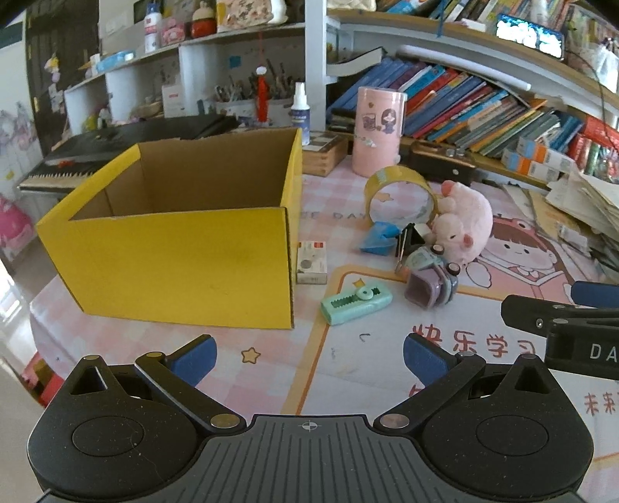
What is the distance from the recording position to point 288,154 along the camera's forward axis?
33.9 centimetres

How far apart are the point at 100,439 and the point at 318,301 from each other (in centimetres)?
23.2

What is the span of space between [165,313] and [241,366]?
8.6cm

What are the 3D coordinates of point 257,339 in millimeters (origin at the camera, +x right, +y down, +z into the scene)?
(-46, 61, 235)

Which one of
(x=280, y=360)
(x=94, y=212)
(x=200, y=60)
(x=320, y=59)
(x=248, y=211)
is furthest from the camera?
(x=200, y=60)

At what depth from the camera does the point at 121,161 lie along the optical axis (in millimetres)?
294

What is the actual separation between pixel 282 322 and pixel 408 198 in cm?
30.8

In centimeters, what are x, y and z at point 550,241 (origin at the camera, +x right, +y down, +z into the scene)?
(40.3, -4.3, 36.2)

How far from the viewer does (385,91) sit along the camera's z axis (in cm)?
38.9

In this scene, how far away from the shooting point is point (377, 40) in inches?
23.55

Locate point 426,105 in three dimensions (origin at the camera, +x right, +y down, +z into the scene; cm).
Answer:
(25.7, -36.1, 53.6)

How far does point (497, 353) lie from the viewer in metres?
0.217

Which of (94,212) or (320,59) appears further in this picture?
(320,59)

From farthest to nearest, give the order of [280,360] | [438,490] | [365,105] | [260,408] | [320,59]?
[320,59]
[365,105]
[280,360]
[260,408]
[438,490]

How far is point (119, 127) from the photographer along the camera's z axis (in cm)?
72.8

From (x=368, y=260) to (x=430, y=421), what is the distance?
10.47 inches

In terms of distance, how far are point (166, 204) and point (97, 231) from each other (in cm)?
23.0

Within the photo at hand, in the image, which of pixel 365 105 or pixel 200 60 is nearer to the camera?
pixel 365 105

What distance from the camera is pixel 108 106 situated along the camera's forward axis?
814mm

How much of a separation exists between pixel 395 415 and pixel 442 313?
22.3 cm

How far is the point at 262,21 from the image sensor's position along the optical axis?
1.414 feet

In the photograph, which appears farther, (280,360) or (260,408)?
(280,360)

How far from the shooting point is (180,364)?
0.101 metres
